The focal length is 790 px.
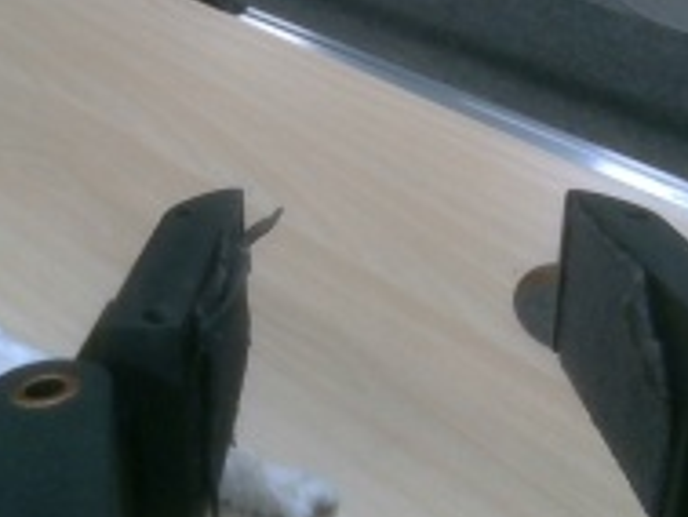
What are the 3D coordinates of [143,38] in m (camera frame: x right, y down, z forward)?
(-0.129, -0.142, 0.498)

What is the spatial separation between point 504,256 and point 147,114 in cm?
22.0

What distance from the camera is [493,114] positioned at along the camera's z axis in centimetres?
133.2

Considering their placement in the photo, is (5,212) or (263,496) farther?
(5,212)

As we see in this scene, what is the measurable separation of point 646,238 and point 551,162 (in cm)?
34.7

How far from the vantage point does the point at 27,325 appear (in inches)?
14.47

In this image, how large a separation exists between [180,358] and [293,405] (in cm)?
27.2

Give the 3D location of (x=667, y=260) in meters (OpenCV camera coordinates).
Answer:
(0.034, 0.000, 0.083)

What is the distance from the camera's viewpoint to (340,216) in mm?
403

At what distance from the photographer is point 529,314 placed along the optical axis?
365mm

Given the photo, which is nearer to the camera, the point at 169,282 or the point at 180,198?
the point at 169,282

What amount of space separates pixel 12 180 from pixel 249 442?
0.21 metres

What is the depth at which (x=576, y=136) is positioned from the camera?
132.2cm

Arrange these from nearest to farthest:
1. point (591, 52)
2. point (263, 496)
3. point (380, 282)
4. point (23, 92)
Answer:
point (263, 496), point (380, 282), point (23, 92), point (591, 52)

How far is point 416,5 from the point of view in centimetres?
155.7

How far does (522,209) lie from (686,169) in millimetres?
989

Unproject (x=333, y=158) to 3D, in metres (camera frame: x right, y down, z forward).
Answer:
(-0.006, -0.055, 0.428)

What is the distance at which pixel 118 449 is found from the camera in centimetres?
6.7

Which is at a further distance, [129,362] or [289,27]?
[289,27]

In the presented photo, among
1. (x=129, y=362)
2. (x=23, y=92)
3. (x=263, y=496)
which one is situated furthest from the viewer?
(x=23, y=92)

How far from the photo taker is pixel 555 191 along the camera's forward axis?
409mm

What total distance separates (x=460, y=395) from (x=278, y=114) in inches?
7.83

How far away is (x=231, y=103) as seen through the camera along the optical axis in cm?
45.8
